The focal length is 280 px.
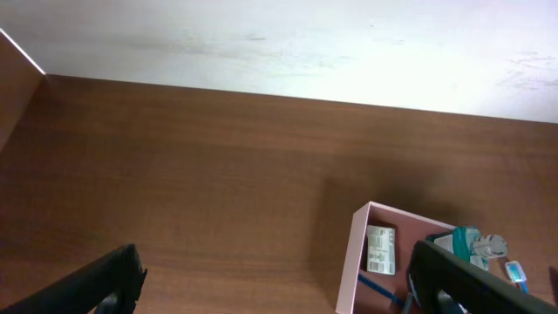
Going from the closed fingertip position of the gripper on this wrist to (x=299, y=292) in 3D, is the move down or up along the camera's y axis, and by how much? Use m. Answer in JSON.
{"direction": "down", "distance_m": 0.215}

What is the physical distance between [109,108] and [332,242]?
59.0 centimetres

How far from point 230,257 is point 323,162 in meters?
0.282

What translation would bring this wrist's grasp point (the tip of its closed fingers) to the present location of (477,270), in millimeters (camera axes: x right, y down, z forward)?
(51, -5, -24)

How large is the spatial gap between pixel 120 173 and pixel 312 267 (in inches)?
17.35

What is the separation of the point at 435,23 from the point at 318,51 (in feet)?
0.694

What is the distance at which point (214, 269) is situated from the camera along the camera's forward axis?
1.728 feet

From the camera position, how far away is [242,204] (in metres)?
0.584

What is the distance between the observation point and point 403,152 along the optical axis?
66.4cm

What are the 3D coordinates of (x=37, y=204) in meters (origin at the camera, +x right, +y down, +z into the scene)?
(-0.483, 0.093, 0.558)

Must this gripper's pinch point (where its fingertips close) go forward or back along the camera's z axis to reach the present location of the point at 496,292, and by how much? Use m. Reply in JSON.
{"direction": "back", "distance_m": 0.034}

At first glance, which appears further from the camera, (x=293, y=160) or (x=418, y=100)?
(x=418, y=100)

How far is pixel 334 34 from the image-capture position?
53.1cm

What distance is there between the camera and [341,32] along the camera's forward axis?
526 millimetres

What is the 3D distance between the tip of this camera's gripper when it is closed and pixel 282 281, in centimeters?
47.4

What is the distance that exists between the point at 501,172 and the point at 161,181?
0.772m

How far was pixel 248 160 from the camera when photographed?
2.063 feet

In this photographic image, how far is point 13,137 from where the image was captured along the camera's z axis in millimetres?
617

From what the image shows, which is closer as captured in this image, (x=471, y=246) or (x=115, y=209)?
(x=471, y=246)

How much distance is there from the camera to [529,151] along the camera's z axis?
2.259ft

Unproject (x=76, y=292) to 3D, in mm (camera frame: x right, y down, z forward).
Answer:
(-48, 32, 66)

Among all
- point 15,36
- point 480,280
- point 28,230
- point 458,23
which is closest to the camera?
point 480,280

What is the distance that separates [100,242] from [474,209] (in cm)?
77.2

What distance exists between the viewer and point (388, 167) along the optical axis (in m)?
0.644

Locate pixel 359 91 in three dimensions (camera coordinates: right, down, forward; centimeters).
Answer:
(18.9, -15.9, 67.7)

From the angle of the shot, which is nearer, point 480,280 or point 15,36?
point 480,280

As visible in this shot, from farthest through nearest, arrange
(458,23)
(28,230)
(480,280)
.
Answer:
1. (28,230)
2. (458,23)
3. (480,280)
